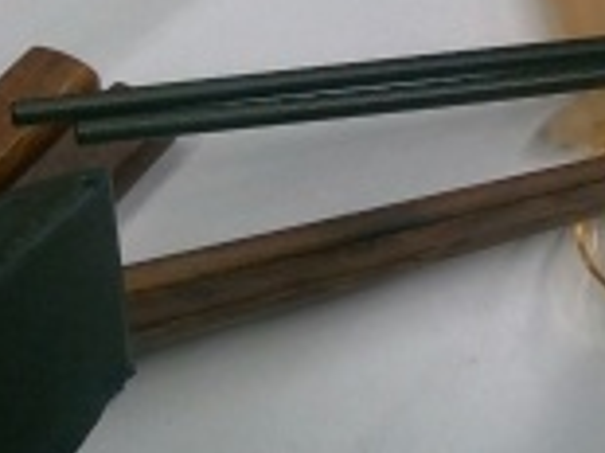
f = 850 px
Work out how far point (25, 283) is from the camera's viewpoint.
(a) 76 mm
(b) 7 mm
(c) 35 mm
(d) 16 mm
(a)
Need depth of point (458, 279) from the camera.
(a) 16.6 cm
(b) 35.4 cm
(a)
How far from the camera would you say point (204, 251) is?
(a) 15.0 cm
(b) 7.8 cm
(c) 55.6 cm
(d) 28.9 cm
(a)
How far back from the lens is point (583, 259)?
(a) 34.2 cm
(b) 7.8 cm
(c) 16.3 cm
(c)
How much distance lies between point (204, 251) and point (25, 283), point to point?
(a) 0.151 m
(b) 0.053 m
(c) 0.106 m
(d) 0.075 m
(d)
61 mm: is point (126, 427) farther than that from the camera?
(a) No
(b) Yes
(b)
